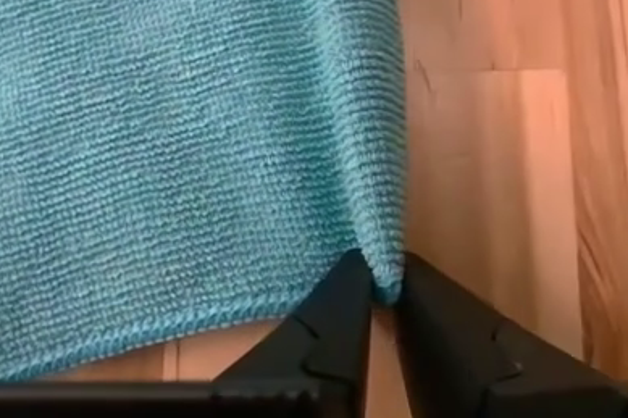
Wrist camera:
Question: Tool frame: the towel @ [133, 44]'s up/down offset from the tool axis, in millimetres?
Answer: 46mm up.

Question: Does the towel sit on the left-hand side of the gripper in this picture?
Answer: Yes

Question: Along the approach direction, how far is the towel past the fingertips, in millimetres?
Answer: 18mm more.

